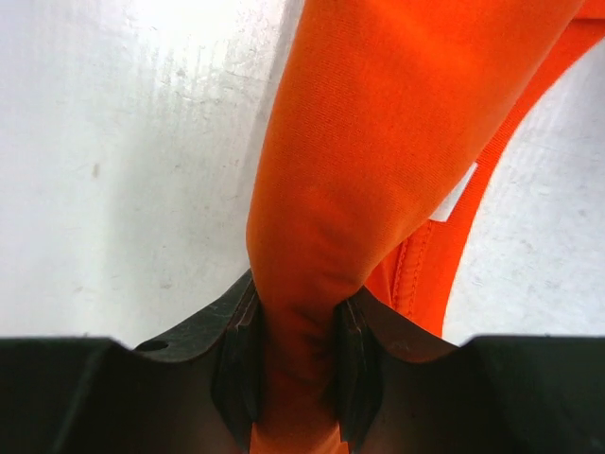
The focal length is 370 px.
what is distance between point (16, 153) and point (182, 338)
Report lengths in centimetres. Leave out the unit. 12.0
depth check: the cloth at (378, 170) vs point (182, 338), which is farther cloth at (378, 170)
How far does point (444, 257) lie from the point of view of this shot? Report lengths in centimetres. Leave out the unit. 16.9
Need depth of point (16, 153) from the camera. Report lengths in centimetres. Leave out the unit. 14.5
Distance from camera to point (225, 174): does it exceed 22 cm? No
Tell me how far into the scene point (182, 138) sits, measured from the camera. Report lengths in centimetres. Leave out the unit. 14.7
